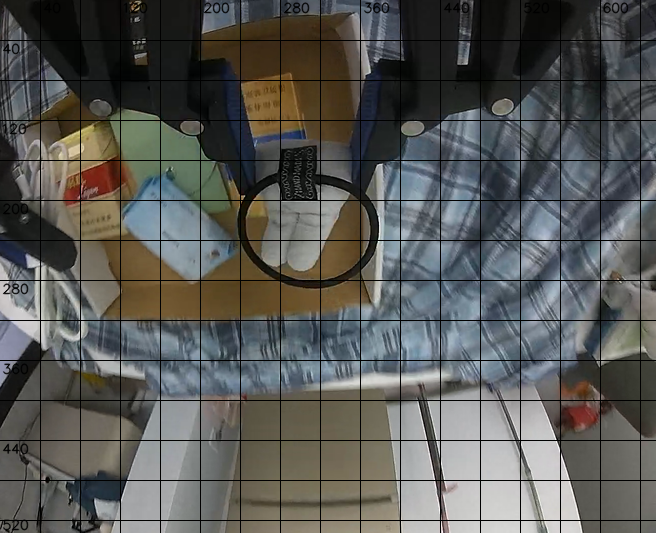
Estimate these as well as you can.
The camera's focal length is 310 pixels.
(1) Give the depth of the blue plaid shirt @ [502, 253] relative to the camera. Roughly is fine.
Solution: 0.21 meters
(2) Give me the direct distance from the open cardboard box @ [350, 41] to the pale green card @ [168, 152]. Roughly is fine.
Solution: 0.14 meters
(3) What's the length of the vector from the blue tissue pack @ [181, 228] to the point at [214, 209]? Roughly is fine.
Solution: 0.03 meters
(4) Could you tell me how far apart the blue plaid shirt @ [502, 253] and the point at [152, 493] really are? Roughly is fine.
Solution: 1.30 meters
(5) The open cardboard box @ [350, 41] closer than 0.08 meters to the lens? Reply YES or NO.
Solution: NO
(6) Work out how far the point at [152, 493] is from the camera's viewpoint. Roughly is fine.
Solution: 0.79 meters
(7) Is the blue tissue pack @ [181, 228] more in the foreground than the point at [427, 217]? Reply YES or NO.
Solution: YES
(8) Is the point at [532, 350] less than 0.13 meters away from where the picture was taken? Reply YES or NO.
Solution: NO
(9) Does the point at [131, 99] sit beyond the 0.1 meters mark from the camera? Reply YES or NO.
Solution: NO
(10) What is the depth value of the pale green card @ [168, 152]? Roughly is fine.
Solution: 0.18 meters
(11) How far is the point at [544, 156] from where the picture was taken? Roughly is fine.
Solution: 0.18 meters
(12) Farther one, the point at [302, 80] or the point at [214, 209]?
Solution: the point at [214, 209]
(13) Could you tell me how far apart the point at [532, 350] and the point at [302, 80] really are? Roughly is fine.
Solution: 0.32 meters
